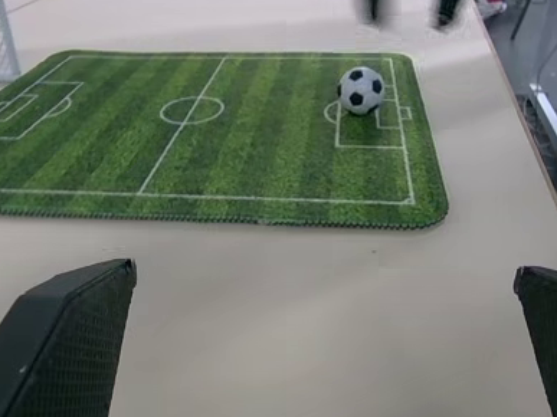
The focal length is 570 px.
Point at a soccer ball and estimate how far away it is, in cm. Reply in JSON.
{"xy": [361, 89], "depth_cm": 26.1}
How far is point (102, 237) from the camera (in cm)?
19.6
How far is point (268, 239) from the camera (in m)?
0.191
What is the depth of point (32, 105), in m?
0.291
